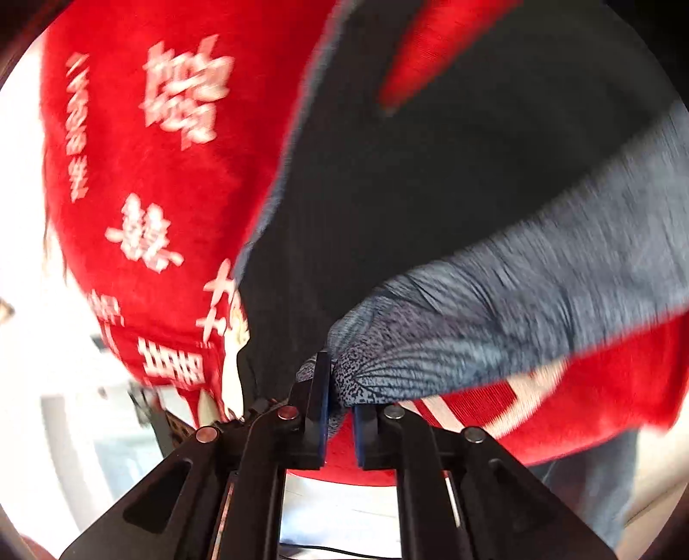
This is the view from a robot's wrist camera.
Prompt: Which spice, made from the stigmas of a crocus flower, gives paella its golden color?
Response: Saffron

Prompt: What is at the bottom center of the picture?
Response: A black robotic gripper

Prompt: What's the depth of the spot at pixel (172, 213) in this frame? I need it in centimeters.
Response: 42.0 cm

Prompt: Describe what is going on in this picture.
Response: A black two-fingered gripper is holding a bunched-up piece of dark grey and black fabric. Around it is bright red cloth with white printed characters, and the background is pale and overexposed.

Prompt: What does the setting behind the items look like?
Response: It looks like a bright, washed-out indoor space with pale surfaces.

